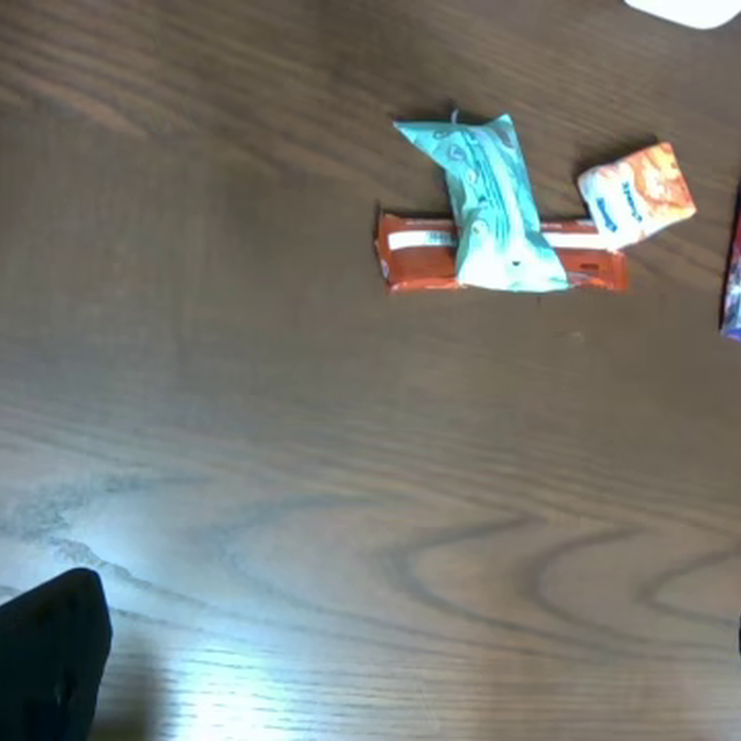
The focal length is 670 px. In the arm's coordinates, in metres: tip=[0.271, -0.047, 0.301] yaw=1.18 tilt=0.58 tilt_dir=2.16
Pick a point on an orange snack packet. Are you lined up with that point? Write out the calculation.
Orange snack packet: pixel (412, 239)
Spot straight below the gripper: (235, 437)
Error right in the picture ≈ 0.101 m
Error up in the picture ≈ 0.118 m
Picture right, in the arm's axes = (cos(yaw), sin(yaw)) = (cos(1.18), sin(1.18)) = (0.381, 0.925)
Picture up, in the arm's axes = (-sin(yaw), cos(yaw)) = (-0.925, 0.381)
Move = error right × picture right + error up × picture up = 0.101 × (0.381, 0.925) + 0.118 × (-0.925, 0.381) = (-0.071, 0.138) m
Target = tip + move = (0.271, -0.047) + (-0.071, 0.138) = (0.200, 0.091) m
Distance to move = √((-0.071)² + 0.138²) = 0.155 m
Lined up (within 0.02 m)? 0.155 ≥ 0.02, so no
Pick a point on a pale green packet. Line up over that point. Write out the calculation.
Pale green packet: pixel (509, 260)
Spot straight below the gripper: (235, 437)
Error right in the picture ≈ 0.143 m
Error up in the picture ≈ 0.101 m
Picture right, in the arm's axes = (cos(yaw), sin(yaw)) = (cos(1.18), sin(1.18)) = (0.381, 0.925)
Picture up, in the arm's axes = (-sin(yaw), cos(yaw)) = (-0.925, 0.381)
Move = error right × picture right + error up × picture up = 0.143 × (0.381, 0.925) + 0.101 × (-0.925, 0.381) = (-0.039, 0.171) m
Target = tip + move = (0.271, -0.047) + (-0.039, 0.171) = (0.232, 0.124) m
Distance to move = √((-0.039)² + 0.171²) = 0.175 m
Already lined up (within 0.02 m)? 0.175 ≥ 0.02, so no
